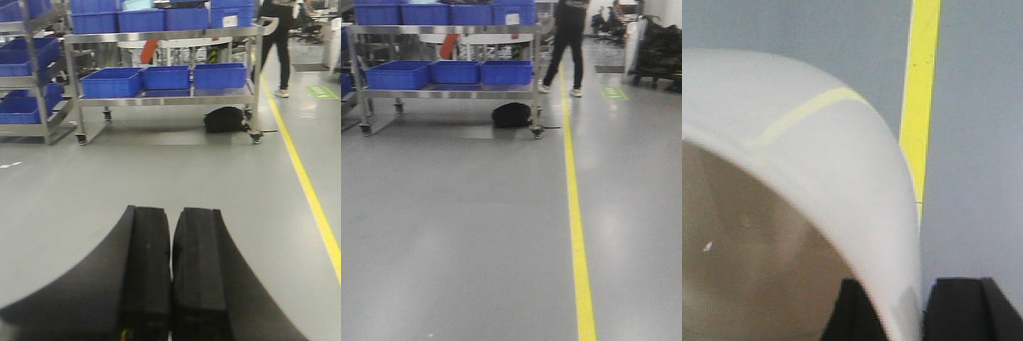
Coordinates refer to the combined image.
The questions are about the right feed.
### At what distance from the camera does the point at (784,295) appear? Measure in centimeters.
17.9cm

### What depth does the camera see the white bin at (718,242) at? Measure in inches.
7.2in

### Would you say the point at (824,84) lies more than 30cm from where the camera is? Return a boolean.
False

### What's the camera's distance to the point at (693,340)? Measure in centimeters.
18.4cm

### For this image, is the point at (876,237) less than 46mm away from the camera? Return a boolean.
False

